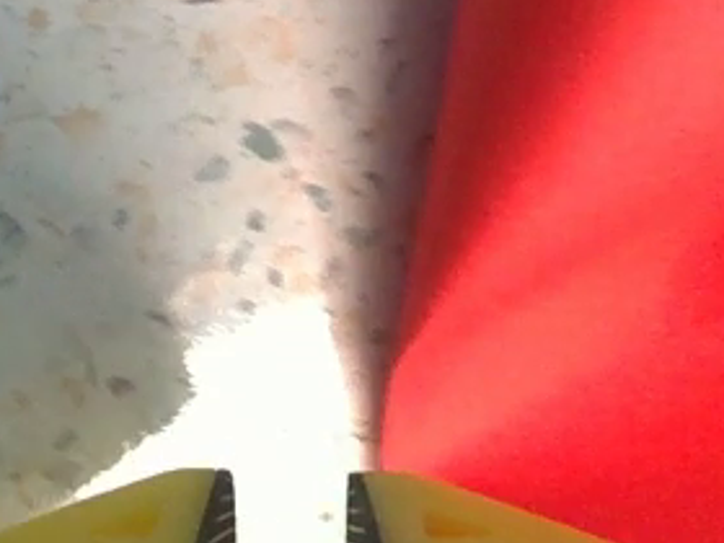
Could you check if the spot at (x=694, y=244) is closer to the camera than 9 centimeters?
No
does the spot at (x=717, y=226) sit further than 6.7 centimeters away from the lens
Yes
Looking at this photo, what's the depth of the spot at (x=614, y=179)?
11.4 centimeters
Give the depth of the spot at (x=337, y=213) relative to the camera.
10.9 centimeters
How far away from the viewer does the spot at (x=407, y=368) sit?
11.7 centimeters
